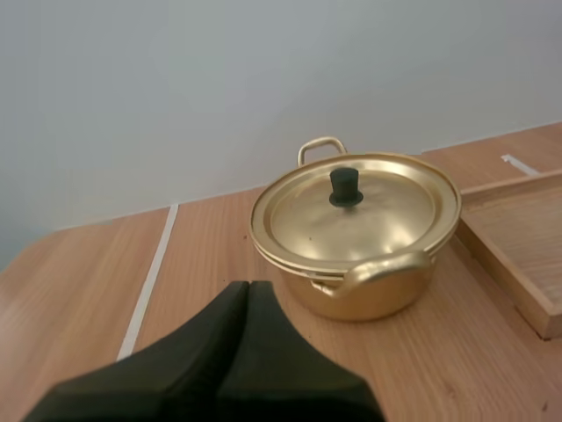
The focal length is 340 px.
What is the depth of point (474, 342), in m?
0.237
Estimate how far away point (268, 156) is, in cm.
47.3
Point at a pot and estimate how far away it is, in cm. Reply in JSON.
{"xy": [377, 294], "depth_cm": 23.6}
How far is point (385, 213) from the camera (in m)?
0.256
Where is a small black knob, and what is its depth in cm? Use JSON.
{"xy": [345, 186], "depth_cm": 26.4}
